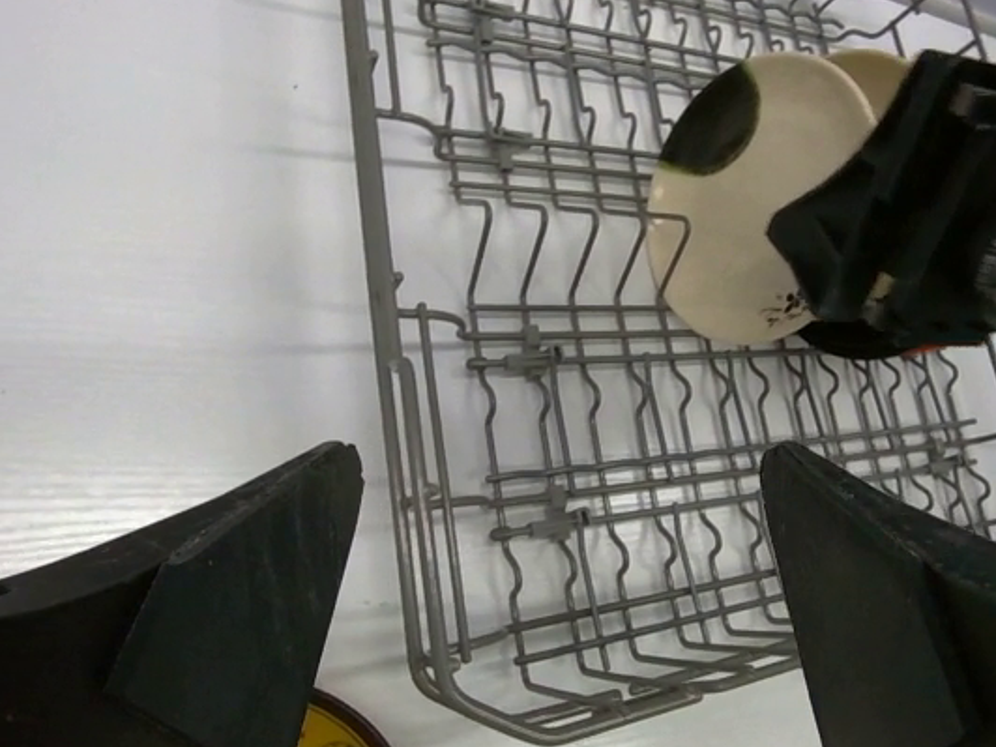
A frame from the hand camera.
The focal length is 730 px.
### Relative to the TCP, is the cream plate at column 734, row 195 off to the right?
Yes.

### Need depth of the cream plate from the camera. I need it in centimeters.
About 40.0 centimetres.

